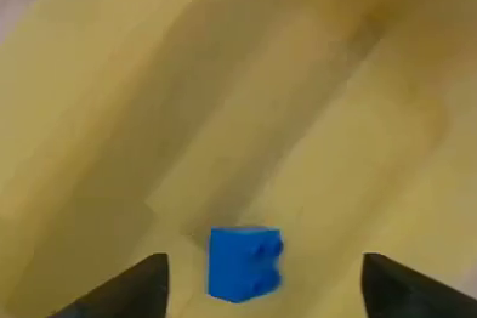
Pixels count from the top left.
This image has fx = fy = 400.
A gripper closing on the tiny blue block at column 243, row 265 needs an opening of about 3.5 cm.
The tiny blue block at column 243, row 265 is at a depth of 18.3 cm.
